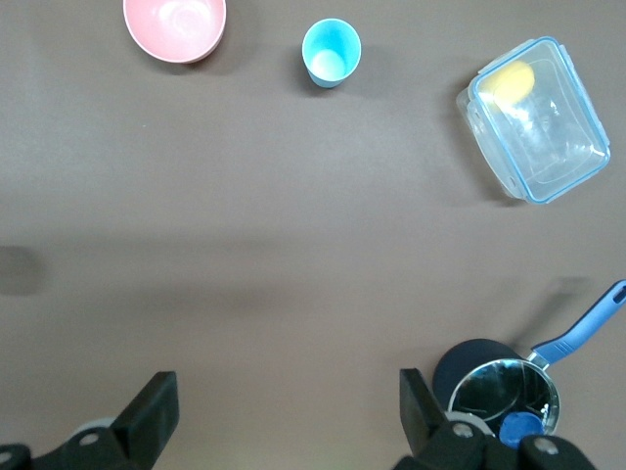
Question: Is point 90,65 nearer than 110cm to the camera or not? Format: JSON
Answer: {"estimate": true}

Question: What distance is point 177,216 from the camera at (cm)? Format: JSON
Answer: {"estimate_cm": 59.0}

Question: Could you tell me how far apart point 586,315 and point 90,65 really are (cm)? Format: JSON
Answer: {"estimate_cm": 81.3}

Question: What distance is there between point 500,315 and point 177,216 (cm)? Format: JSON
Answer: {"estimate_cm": 55.1}

